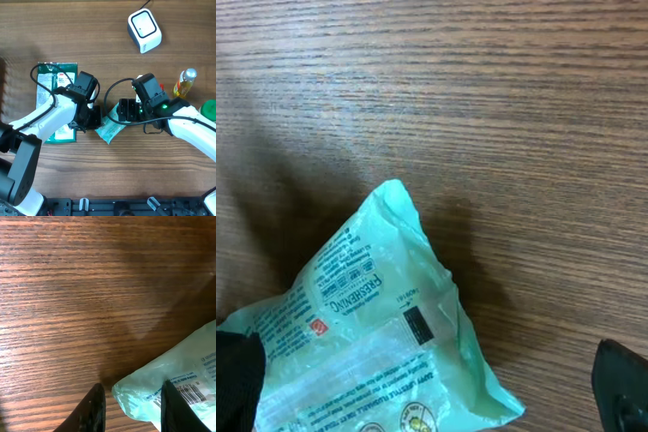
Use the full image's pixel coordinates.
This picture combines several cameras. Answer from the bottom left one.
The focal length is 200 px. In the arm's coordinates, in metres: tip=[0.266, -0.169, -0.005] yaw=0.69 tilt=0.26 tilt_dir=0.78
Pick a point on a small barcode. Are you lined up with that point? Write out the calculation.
Small barcode: at (190, 392)
Where the gripper would land: (131, 393)
Offset right in the picture ≈ 0.025 m
Offset up in the picture ≈ 0.004 m
Picture right, in the arm's axes = (cos(yaw), sin(yaw)) = (cos(0.69), sin(0.69)) = (0.771, 0.637)
Picture up, in the arm's axes = (-sin(yaw), cos(yaw)) = (-0.637, 0.771)
Move = offset right × picture right + offset up × picture up = 0.025 × (0.771, 0.637) + 0.004 × (-0.637, 0.771) = (0.017, 0.019) m
Target = tip + move = (0.266, -0.169) + (0.017, 0.019) = (0.283, -0.150) m
Distance to move = √(0.017² + 0.019²) = 0.025 m
Lined up (within 0.02 m)? 0.025 ≥ 0.02, so no
